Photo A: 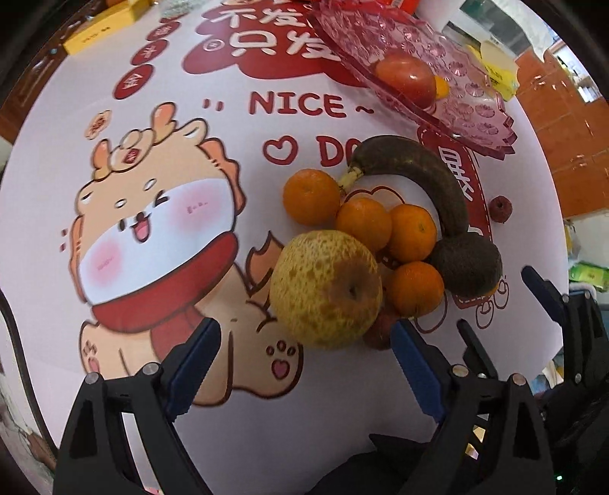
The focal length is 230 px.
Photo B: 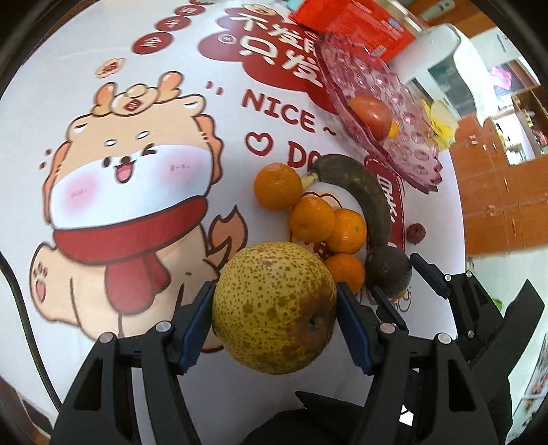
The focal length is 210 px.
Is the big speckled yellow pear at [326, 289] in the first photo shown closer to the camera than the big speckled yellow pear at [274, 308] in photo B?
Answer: no
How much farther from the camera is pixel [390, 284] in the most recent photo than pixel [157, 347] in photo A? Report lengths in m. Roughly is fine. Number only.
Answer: 0.04
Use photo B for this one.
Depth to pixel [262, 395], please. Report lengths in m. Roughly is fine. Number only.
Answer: 0.16
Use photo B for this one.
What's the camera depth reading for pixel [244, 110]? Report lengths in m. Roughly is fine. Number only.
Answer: 0.19
